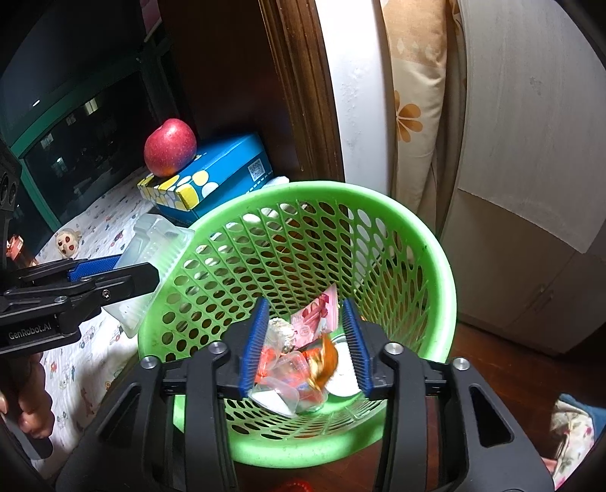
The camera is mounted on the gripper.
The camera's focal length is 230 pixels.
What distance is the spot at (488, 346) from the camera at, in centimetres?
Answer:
Its depth is about 59.1 centimetres.
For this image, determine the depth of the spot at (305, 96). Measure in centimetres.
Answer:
It's about 26.3 centimetres away.
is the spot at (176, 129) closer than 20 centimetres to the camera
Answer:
No
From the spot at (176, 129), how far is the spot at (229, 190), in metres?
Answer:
0.126 metres or so.
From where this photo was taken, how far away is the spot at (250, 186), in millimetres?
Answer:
Roughly 346 millimetres.
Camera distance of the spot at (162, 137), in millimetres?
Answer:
The spot at (162, 137) sits about 260 millimetres away.
